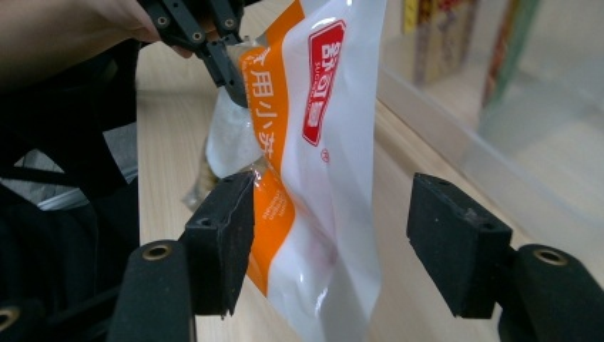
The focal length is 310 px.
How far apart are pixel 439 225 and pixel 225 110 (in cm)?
15.2

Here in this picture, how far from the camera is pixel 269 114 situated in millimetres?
144

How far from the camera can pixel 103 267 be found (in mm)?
293

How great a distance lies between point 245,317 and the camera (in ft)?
0.636

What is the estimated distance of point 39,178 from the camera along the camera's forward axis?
1.140 m

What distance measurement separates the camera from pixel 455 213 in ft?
0.251

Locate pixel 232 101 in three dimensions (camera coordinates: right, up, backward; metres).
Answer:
(-0.043, 0.043, -0.195)

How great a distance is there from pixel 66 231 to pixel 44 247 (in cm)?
3.0

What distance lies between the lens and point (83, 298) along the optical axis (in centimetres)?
25.9

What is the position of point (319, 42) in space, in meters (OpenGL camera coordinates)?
(0.005, 0.037, -0.090)

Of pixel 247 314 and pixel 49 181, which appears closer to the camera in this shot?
pixel 247 314

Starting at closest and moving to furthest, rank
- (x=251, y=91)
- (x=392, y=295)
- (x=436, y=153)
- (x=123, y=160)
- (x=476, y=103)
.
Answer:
(x=251, y=91) → (x=392, y=295) → (x=436, y=153) → (x=476, y=103) → (x=123, y=160)

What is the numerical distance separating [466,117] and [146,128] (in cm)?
32.5

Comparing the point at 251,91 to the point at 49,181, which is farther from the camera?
the point at 49,181

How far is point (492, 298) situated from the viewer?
72mm

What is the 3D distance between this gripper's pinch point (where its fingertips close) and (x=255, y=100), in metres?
0.062

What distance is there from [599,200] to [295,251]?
198 mm

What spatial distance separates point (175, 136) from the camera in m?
0.328

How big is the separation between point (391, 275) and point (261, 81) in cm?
13.9

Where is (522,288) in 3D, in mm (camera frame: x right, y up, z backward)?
(43, -23, -60)

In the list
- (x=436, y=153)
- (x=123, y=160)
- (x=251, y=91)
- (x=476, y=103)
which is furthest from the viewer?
(x=123, y=160)

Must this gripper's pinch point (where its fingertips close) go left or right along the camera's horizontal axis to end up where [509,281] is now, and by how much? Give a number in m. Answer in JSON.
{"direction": "right", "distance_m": 0.036}

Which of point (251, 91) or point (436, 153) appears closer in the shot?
point (251, 91)

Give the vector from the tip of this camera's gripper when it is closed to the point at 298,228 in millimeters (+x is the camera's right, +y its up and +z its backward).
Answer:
(-10, -21, -34)

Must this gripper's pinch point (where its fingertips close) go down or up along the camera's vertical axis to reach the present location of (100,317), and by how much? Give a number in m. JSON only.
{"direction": "down", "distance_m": 0.023}

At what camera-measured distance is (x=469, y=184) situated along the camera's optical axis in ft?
0.719

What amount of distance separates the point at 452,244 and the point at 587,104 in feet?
0.844
